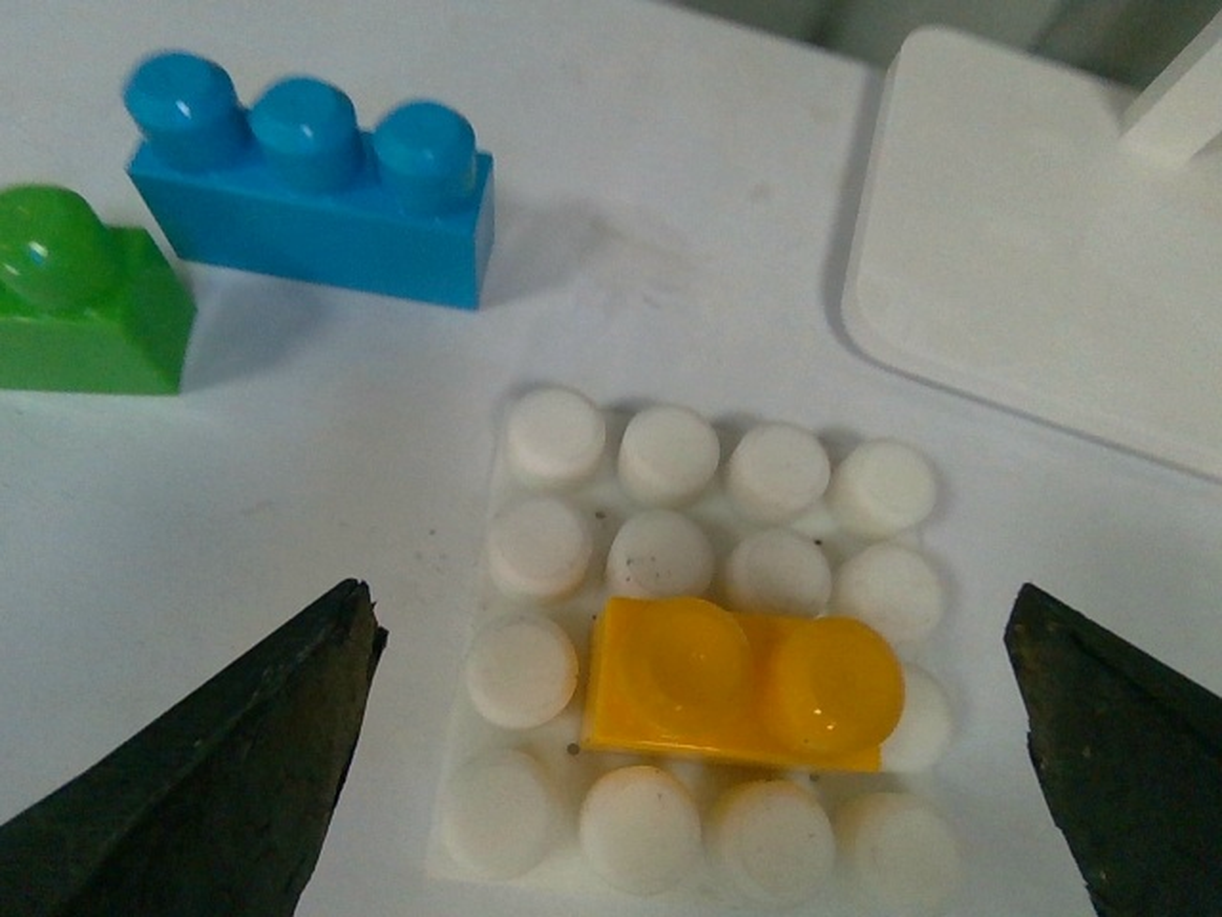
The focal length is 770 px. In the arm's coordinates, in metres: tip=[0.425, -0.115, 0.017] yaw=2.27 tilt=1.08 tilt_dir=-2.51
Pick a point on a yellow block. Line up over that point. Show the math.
Yellow block: pixel (743, 681)
Where the gripper would land: (605, 727)
Error right in the image ≈ 0.025 m
Error up in the image ≈ 0.006 m
Image right, in the arm's axes = (cos(yaw), sin(yaw)) = (cos(2.27), sin(2.27)) = (-0.644, 0.765)
Image up, in the arm's axes = (-sin(yaw), cos(yaw)) = (-0.765, -0.644)
Move = error right · image right + error up · image up = 0.025 · (-0.644, 0.765) + 0.006 · (-0.765, -0.644) = (-0.021, 0.015) m
New position = tip + move = (0.425, -0.115) + (-0.021, 0.015) = (0.404, -0.100) m
Length of the move = √((-0.021)² + 0.015²) = 0.026 m
Lined up before moving (within 0.02 m)? 0.026 ≥ 0.02, so no
